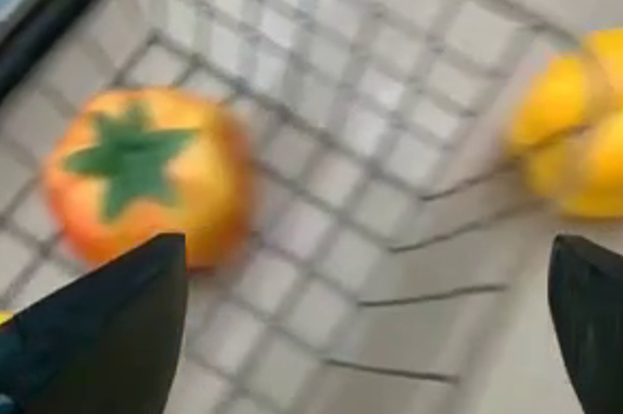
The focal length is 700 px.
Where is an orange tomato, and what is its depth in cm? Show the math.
Location: (145, 173)
Edge pixels: (42, 176), (253, 176)
Apparent span = 253 − 42 = 211 px
Actual span ≈ 8.0 cm
Depth = focal length × actual span ÷ apparent span = 700 × 8.0 ÷ 211 = 26.5 cm
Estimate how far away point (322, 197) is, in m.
0.325
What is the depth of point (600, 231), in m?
0.325
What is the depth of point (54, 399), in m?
0.062
